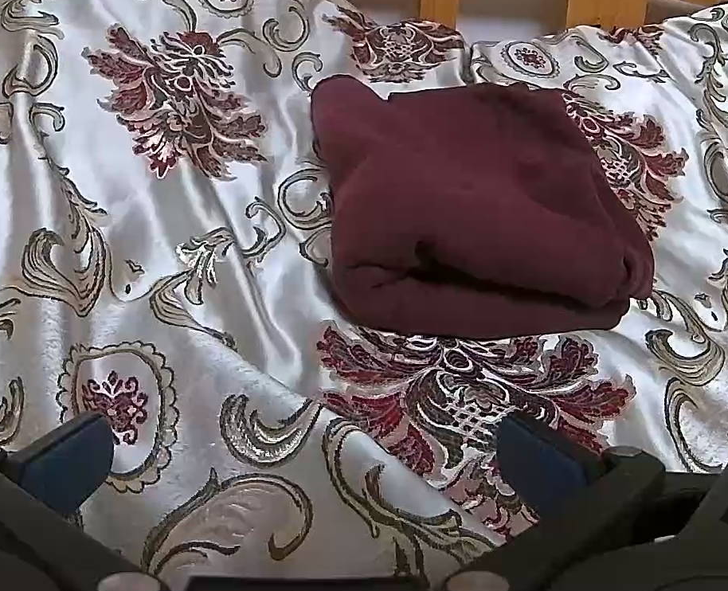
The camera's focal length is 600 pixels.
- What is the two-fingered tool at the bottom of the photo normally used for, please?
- It is normally used for grasping and moving objects.
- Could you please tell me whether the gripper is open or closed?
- It is open.
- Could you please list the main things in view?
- There is a bundle of cloth on a shiny patterned fabric, some wooden pieces at the top edge, and two gripper fingers at the bottom.
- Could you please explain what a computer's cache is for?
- A cache keeps frequently used data close at hand so that it can be accessed more quickly.
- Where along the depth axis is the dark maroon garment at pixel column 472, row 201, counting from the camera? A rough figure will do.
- ~30 centimeters
